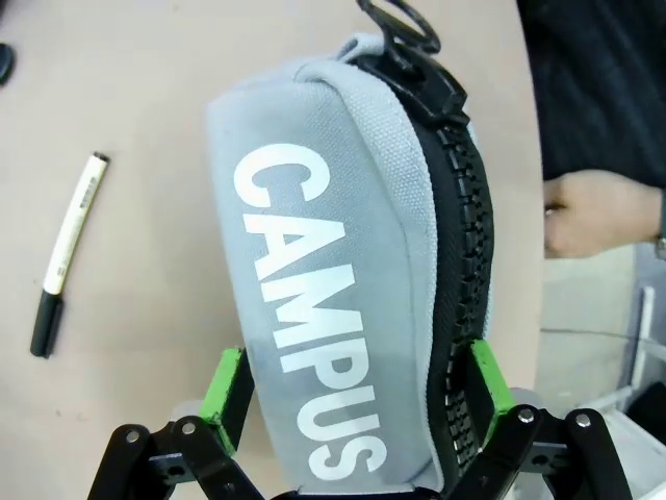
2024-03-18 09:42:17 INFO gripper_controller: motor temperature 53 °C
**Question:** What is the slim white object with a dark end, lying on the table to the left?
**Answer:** A marker pen

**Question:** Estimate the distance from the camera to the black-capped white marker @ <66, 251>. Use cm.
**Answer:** 18.1

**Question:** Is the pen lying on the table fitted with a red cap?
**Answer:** No, the cap of the pen on the table is black.

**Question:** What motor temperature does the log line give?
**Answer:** 53 °C

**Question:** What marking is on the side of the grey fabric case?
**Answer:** It has the word CAMPUS printed in large white capital letters.

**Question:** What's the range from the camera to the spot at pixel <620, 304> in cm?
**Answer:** 111.1

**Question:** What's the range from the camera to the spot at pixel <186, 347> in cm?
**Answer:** 20.1

